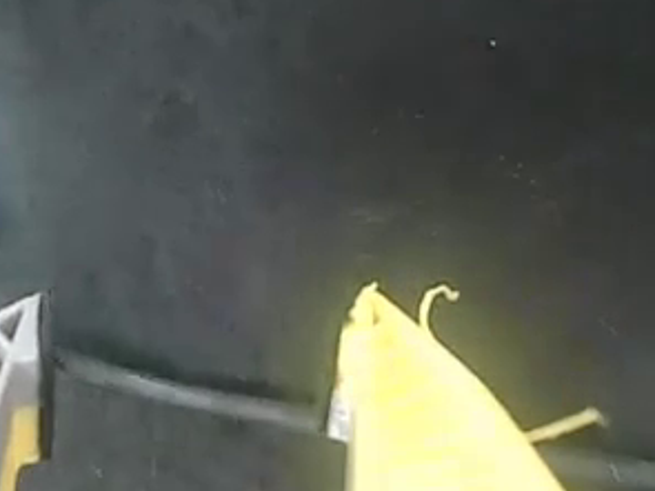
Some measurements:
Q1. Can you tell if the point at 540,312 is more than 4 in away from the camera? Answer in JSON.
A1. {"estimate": true}

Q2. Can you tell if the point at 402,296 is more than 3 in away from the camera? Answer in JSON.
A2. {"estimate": true}

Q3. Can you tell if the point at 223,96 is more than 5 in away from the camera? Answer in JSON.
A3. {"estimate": true}

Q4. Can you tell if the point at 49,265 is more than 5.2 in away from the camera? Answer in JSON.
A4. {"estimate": true}

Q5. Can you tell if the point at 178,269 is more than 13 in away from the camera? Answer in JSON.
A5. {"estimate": false}

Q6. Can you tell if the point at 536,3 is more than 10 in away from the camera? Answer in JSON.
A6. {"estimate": false}

